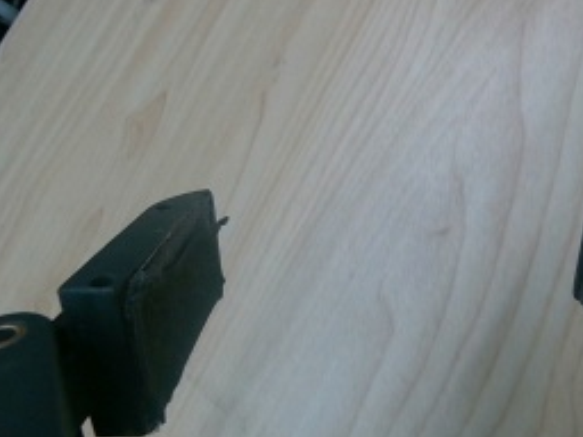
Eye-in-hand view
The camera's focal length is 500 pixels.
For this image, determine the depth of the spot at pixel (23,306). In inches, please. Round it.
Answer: 11
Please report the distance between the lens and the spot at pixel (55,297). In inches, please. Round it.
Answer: 10
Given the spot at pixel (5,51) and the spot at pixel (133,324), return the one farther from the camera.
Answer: spot at pixel (5,51)
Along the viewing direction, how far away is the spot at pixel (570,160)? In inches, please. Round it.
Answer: 6
